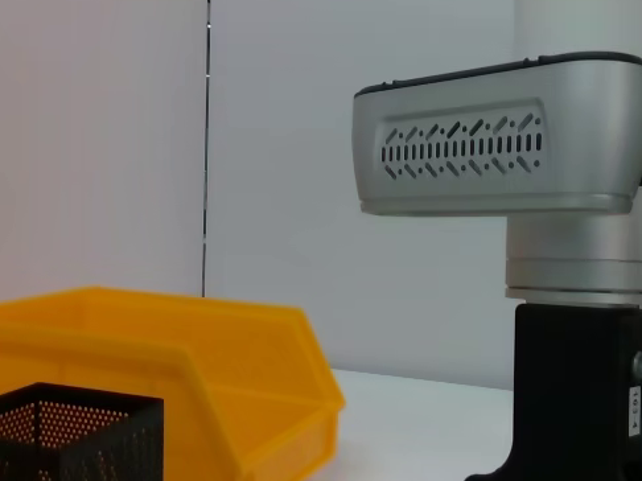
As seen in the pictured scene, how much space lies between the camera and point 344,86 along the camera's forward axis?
0.86 metres

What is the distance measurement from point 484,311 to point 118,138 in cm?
40.6

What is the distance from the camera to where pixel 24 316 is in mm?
550

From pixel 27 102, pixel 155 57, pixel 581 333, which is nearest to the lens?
pixel 581 333

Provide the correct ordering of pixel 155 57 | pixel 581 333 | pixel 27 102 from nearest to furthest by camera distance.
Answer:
pixel 581 333
pixel 27 102
pixel 155 57

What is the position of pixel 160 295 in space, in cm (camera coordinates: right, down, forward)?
(-11.5, 3.9, 58.1)

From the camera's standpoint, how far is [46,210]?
27.07 inches

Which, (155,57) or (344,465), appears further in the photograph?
(155,57)

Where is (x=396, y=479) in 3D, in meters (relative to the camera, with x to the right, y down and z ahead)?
(0.054, 0.169, 0.570)

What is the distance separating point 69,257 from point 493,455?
39.6 cm

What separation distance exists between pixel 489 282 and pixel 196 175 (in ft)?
1.12

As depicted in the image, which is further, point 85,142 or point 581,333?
point 85,142

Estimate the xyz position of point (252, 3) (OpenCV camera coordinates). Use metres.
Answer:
(-0.074, -0.259, 0.884)

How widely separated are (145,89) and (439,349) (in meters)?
0.40

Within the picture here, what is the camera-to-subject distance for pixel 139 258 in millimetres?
816

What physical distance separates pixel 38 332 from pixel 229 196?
18.23 inches

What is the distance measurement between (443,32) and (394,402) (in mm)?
377

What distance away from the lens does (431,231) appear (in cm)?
84.6

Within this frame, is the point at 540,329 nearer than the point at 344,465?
Yes

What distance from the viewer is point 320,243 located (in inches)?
34.79

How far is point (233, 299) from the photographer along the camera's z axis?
36.23 inches

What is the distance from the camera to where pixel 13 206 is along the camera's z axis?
0.65 meters

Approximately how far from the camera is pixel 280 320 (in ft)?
1.78
